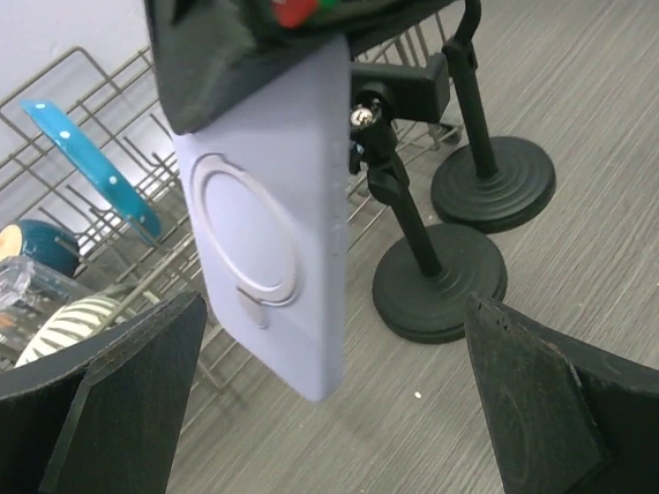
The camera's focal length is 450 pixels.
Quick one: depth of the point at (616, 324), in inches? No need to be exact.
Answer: About 12 in
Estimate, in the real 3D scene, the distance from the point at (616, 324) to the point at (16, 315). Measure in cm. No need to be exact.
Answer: About 50 cm
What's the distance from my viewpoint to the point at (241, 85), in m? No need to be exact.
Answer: About 0.10 m
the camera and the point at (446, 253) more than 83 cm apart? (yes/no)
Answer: No
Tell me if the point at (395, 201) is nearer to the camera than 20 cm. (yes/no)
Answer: No
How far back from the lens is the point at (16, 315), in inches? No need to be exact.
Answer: About 17 in
